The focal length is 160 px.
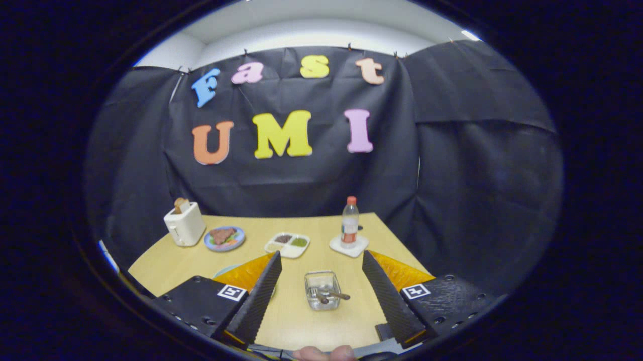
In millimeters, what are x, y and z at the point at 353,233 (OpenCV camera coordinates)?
(93, 196, 527)

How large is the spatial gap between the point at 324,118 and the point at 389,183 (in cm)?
62.2

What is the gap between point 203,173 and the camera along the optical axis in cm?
86.0

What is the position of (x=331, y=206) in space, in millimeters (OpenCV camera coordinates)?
(36, 167, 1029)

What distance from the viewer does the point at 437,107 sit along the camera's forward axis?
68.2 cm

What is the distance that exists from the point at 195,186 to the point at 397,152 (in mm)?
1395

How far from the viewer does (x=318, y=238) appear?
0.64 m

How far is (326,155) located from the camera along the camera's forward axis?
95.2cm

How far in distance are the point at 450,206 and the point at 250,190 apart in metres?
1.19

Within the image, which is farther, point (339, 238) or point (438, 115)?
point (438, 115)

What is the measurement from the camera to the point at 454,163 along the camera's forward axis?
0.65 m

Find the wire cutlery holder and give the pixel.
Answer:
[322, 289]

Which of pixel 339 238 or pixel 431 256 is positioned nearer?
pixel 339 238

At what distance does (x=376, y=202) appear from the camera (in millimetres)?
1031

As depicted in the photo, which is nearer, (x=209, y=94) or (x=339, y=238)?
(x=339, y=238)

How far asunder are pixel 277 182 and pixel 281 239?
1.512 feet

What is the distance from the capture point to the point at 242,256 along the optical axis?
483 millimetres

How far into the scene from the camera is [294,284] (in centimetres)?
36.9
